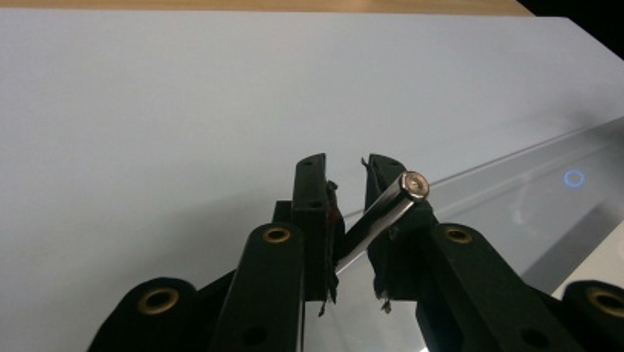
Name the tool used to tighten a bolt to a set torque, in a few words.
A torque wrench
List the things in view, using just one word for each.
Gripper, cylinder, surface, ring
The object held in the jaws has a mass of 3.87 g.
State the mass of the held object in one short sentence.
The held object has a mass of 3.87 g.
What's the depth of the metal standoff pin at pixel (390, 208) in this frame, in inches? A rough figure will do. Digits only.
3
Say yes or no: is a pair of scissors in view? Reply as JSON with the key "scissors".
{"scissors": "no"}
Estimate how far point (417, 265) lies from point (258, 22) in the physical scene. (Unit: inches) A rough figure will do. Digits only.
8
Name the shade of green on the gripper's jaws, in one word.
Black
